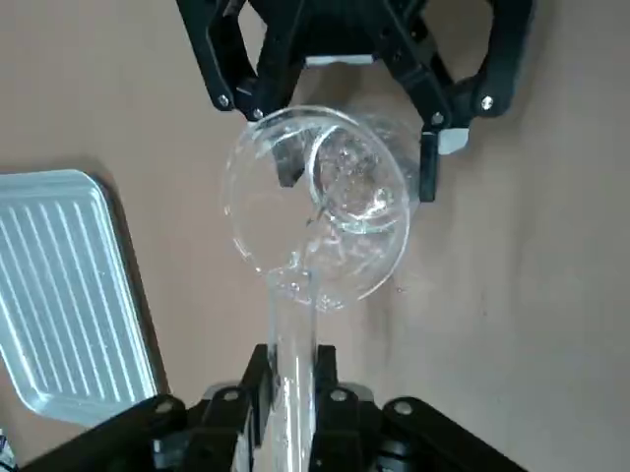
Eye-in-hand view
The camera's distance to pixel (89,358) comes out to 36.7cm.
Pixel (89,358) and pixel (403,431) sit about 37.0cm from each other.
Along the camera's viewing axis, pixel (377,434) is 9.9cm out.
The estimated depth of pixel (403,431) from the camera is 9.5cm.
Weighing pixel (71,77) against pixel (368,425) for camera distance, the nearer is pixel (368,425).
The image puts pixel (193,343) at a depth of 32.3cm.
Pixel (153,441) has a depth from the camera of 9.6cm.
